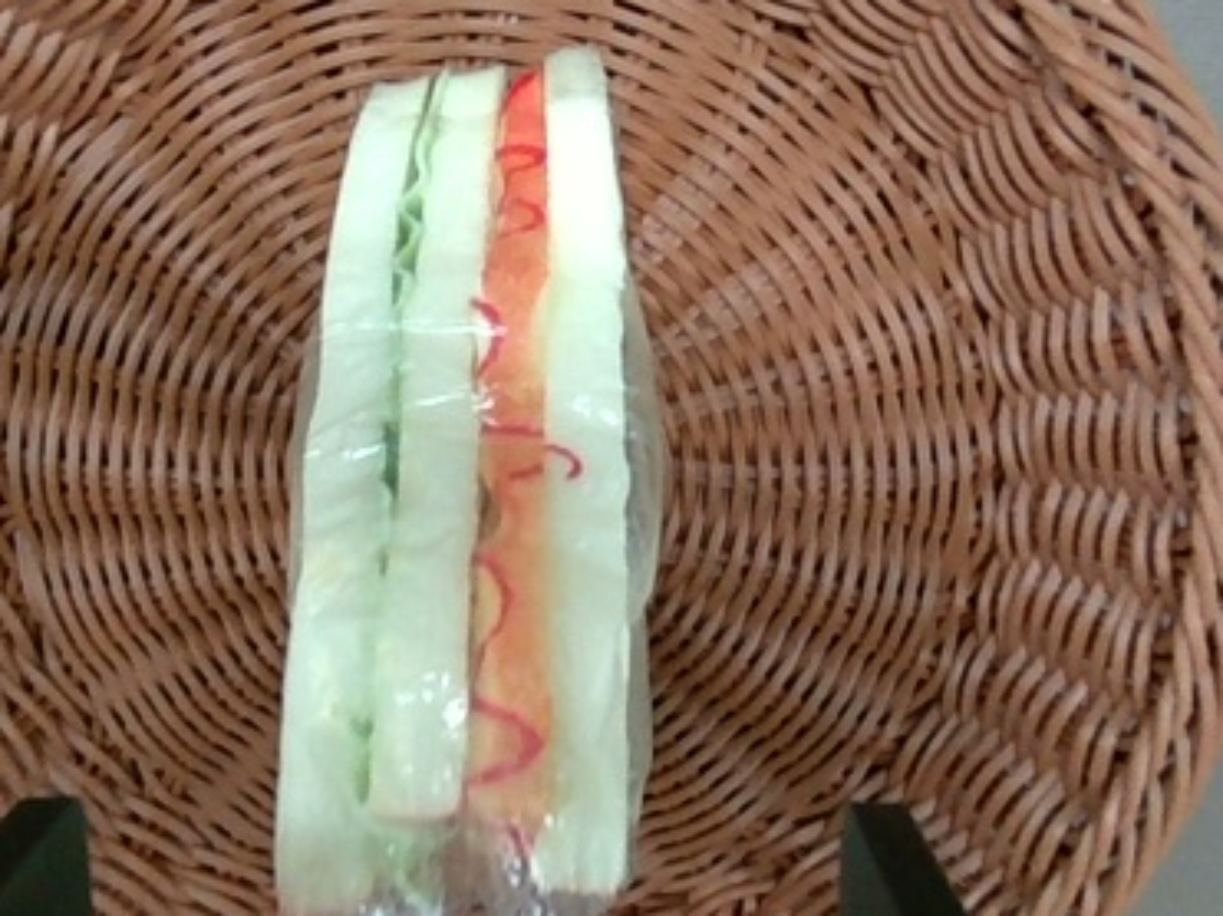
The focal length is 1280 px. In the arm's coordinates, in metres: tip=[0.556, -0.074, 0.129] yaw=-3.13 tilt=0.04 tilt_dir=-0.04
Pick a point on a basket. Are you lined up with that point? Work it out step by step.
Basket: at (990, 265)
Going straight down, the gripper lands at: (474, 821)
Offset right in the picture ~ 0.094 m
Offset up in the picture ~ 0.065 m
Picture right, in the arm's axes = (cos(yaw), sin(yaw)) = (cos(-3.13), sin(-3.13)) = (-1.000, -0.012)
Picture up, in the arm's axes = (-sin(yaw), cos(yaw)) = (0.012, -1.000)
Move = offset right * picture right + offset up * picture up = 0.094 * (-1.000, -0.012) + 0.065 * (0.012, -1.000) = (-0.093, -0.066) m
Goal = tip + move = (0.556, -0.074) + (-0.093, -0.066) = (0.463, -0.140) m
Distance to move = sqrt((-0.093)**2 + (-0.066)**2) = 0.114 m
Lined up (within 0.02 m)? 0.114 >= 0.02, so no
